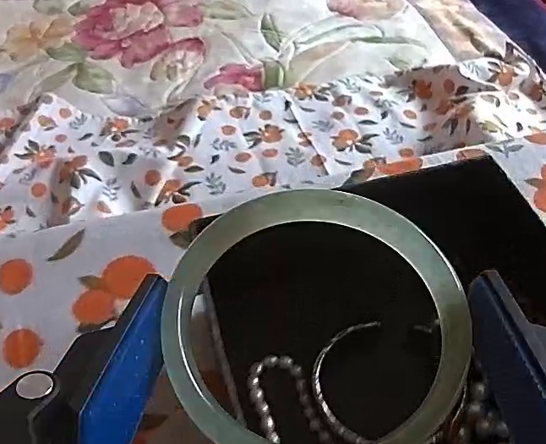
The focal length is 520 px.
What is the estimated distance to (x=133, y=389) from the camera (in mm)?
94

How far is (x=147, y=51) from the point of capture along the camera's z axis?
0.890 meters

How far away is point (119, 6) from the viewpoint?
3.317 ft

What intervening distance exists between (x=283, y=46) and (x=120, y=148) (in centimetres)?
35.9

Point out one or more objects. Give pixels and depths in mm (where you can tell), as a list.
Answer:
- open black box [451,182]: 203 mm
- thin hoop [350,347]
- pale green jade bangle [189,385]
- floral bedspread [155,30]: 933 mm

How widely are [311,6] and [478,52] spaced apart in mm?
347

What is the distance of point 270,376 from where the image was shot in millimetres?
206

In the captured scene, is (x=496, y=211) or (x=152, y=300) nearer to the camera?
(x=152, y=300)

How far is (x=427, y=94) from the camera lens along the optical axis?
75.2cm

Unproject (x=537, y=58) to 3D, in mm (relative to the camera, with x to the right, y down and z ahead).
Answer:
(493, -296, 848)

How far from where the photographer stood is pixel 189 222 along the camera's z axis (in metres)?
0.264

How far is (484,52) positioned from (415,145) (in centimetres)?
33.3

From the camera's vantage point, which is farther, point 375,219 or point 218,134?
point 218,134

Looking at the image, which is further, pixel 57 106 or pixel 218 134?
pixel 57 106

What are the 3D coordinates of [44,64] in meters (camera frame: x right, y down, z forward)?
(-0.431, -0.276, 0.870)

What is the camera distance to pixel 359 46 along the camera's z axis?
86.9cm

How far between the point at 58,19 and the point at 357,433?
107.4 cm

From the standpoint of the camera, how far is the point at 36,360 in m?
0.216
